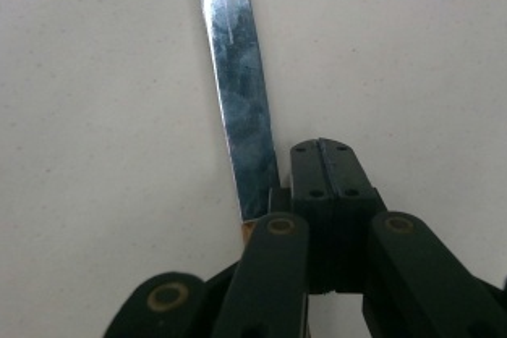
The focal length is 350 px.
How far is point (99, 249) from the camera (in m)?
0.10
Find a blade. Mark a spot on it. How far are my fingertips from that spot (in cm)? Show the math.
Where the fingertips would meet: pixel (320, 167), depth: about 11.4 cm
Blade: pixel (225, 7), depth: about 11.3 cm
Ahead = object depth - fingertip depth = 11.3 - 11.4 = -0.1 cm
Right of the fingertips: about -3.0 cm
Down from the fingertips: about -5.2 cm
Total distance = sqrt(ahead^2 + right^2 + down^2) = sqrt((-0.1)^2 + (-3.0)^2 + (-5.2)^2) = 6.0 cm
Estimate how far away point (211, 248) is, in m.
0.11
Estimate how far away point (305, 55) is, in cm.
11.9
